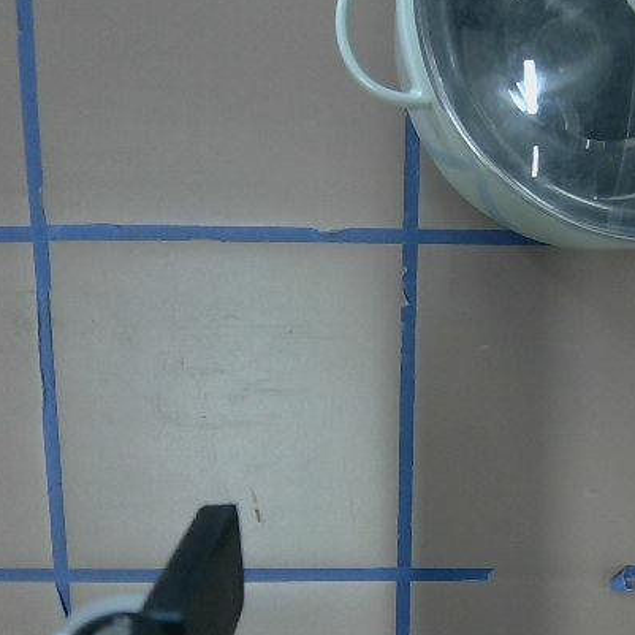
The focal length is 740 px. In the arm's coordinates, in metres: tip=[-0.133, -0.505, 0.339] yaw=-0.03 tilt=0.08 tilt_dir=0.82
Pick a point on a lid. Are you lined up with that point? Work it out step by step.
Lid: pixel (629, 130)
Spot straight below the gripper: (409, 329)
Gap right in the image ~ 0.127 m
Gap up in the image ~ 0.120 m
Image right, in the arm's axes = (cos(yaw), sin(yaw)) = (cos(-0.03), sin(-0.03)) = (1.000, -0.030)
Image up, in the arm's axes = (-sin(yaw), cos(yaw)) = (0.030, 1.000)
Move = gap right * image right + gap up * image up = 0.127 * (1.000, -0.030) + 0.120 * (0.030, 1.000) = (0.131, 0.116) m
New position = tip + move = (-0.133, -0.505) + (0.131, 0.116) = (-0.002, -0.389) m
Distance to move = sqrt(0.131**2 + 0.116**2) = 0.175 m
Lined up (within 0.02 m)? 0.175 >= 0.02, so no
